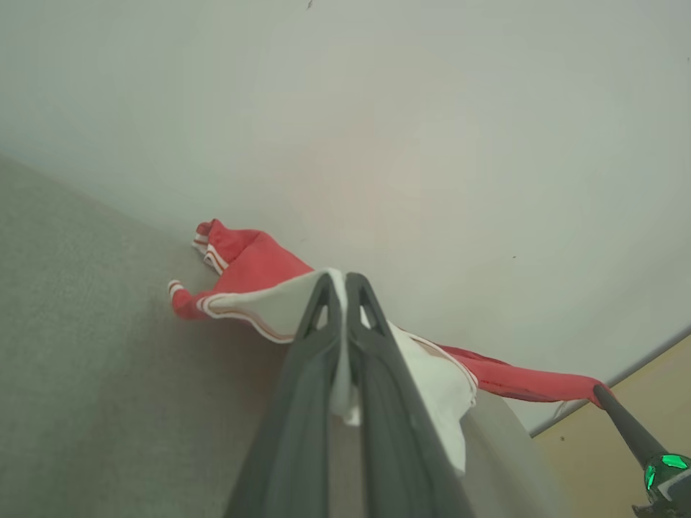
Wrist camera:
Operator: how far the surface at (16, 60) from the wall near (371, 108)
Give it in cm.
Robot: It comes to 39.0 cm.
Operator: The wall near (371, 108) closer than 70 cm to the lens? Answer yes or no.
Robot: yes
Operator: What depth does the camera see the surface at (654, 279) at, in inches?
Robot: I'd say 34.7 in.
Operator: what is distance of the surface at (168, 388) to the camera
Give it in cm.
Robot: Roughly 19.1 cm.
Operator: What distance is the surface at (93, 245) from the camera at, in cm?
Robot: Its depth is about 23.4 cm.
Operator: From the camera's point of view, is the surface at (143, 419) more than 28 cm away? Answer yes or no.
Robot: no
